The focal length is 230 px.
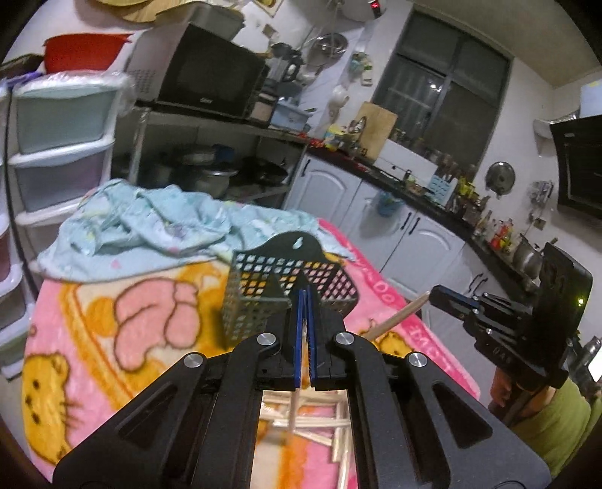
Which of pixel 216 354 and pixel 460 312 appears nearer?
pixel 460 312

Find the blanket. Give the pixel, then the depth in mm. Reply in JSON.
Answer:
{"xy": [113, 338], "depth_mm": 209}

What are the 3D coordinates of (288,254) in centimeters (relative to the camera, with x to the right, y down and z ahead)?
(-1.8, 2.1, 32.6)

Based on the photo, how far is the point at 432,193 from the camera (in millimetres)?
1661

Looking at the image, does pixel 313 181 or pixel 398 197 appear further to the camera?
pixel 313 181

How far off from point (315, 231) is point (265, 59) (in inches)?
29.44

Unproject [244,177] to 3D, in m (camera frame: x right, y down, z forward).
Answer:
(-0.352, -0.382, 1.384)

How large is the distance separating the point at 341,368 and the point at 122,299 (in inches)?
13.65

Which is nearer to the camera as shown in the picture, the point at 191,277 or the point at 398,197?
the point at 191,277

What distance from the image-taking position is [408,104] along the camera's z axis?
68.74 inches

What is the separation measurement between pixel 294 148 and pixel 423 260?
1163mm

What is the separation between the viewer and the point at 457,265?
1.249 metres

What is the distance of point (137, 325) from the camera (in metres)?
0.246

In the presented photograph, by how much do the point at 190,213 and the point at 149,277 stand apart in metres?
0.173

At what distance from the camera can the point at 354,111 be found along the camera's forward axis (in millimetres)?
1799

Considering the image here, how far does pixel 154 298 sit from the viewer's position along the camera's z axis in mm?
297

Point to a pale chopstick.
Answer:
[293,404]

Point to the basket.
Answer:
(263, 297)

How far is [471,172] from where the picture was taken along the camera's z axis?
5.095 ft

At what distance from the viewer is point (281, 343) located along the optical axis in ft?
0.263
